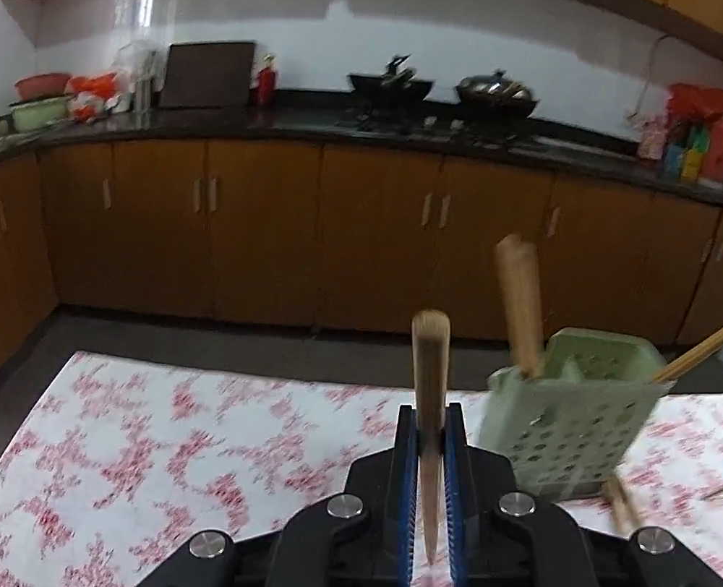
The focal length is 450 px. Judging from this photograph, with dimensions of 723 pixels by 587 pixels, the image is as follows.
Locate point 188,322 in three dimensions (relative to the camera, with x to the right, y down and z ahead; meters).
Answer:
(-0.689, 0.107, 1.673)

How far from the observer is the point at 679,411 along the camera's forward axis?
1.436 ft

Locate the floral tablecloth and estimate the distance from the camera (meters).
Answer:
(144, 473), 0.330 meters

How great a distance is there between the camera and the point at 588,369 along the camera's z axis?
0.321m

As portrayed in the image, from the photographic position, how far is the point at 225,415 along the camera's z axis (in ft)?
1.323

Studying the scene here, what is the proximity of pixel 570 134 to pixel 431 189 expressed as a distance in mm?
891

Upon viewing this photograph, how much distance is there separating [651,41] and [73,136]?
8.030 feet

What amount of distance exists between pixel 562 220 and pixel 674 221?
1.585 feet

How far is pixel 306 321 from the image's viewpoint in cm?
159.7

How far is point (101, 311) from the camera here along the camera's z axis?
1.671m

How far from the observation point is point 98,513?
283mm

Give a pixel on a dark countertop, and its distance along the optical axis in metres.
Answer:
(317, 122), 1.413 metres

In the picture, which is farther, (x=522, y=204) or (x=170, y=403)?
(x=522, y=204)

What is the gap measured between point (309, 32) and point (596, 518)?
6.170 ft

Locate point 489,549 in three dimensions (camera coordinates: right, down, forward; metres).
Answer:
(0.020, 0.043, 0.063)

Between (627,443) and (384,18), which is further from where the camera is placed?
(384,18)

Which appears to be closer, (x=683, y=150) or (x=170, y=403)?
(x=170, y=403)

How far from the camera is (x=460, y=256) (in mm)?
1460

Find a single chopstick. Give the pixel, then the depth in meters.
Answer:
(431, 408), 0.106 meters

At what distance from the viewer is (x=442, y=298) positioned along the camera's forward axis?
1.538m
